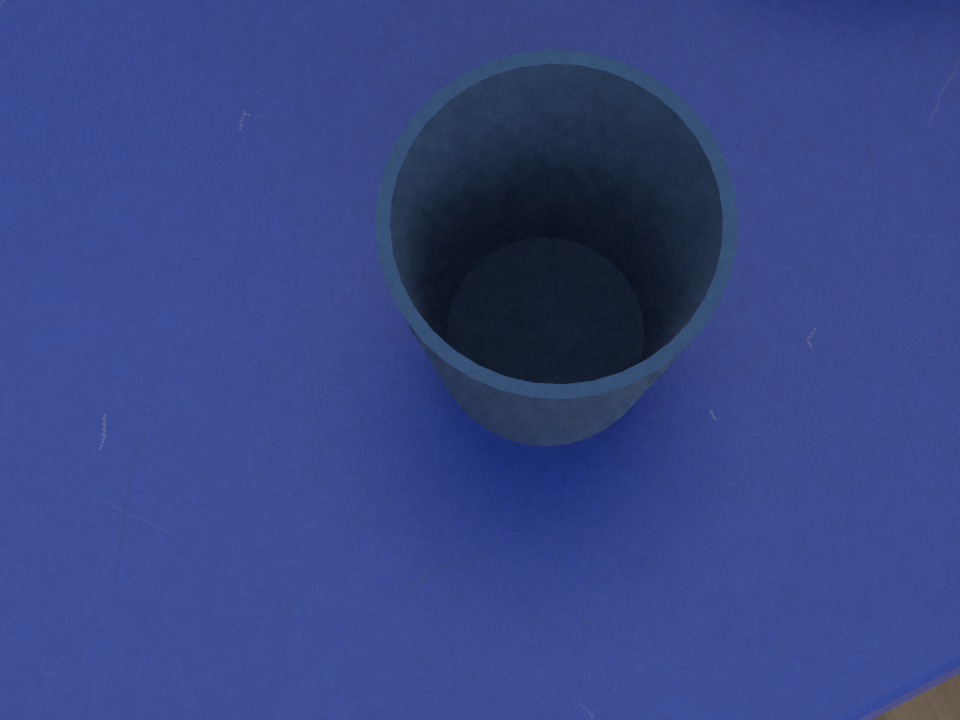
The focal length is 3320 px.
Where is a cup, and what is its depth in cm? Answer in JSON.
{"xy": [554, 238], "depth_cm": 76.1}
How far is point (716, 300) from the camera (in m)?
0.66
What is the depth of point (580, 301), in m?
0.76
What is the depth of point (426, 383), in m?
0.76
